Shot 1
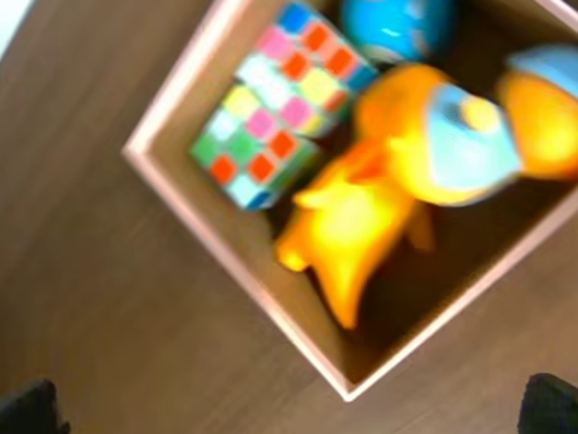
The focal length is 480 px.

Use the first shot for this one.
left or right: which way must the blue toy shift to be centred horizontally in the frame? left
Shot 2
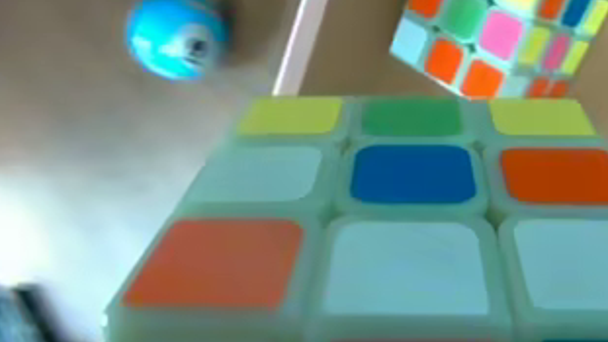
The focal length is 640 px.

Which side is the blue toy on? left
